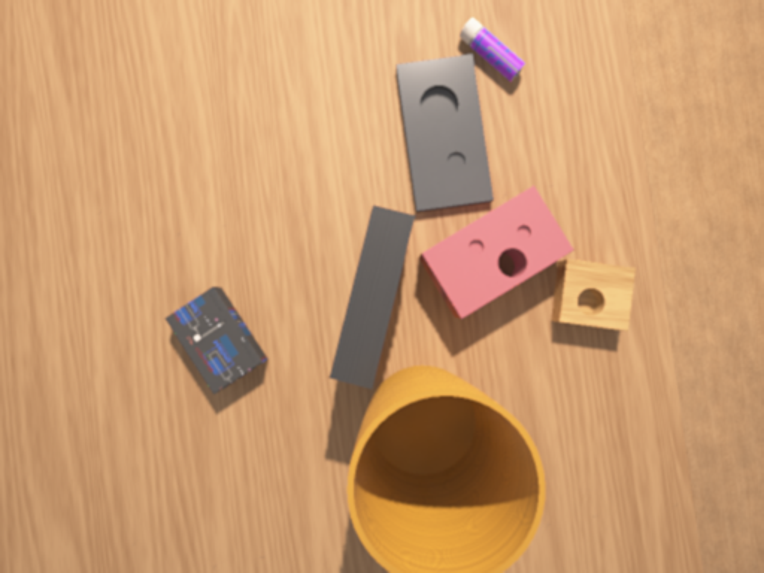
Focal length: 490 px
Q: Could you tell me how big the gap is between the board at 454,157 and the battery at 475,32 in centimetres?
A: 0.5 centimetres.
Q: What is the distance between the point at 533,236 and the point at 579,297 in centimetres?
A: 9.0 centimetres.
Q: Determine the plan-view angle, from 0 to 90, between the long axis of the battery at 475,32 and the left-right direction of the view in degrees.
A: 42 deg.
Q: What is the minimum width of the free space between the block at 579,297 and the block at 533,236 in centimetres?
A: 0.6 centimetres.
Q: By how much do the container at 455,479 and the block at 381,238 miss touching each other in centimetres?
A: 0.8 centimetres.
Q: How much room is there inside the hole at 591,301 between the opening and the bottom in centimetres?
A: 2.0 centimetres.
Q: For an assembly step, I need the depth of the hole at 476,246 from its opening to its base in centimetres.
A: 0.4 centimetres.
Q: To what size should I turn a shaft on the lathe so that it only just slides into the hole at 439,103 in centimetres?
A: 3.9 centimetres.
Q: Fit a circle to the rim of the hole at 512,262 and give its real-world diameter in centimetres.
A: 2.8 centimetres.
